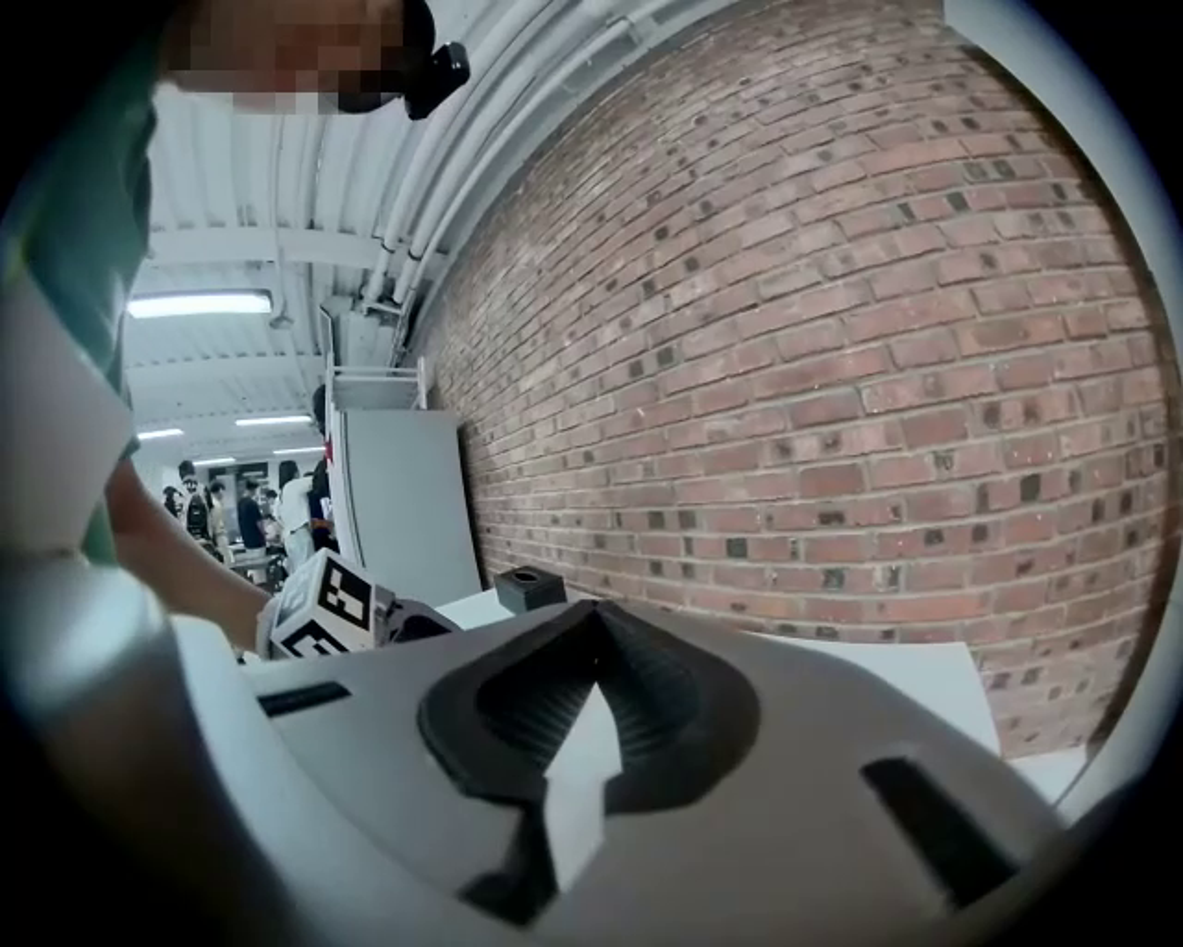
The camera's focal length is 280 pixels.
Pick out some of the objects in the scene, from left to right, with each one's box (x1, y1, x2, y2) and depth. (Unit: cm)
white metal rack: [327, 357, 427, 411], 154.0 cm
white cabinet: [327, 363, 481, 607], 106.4 cm

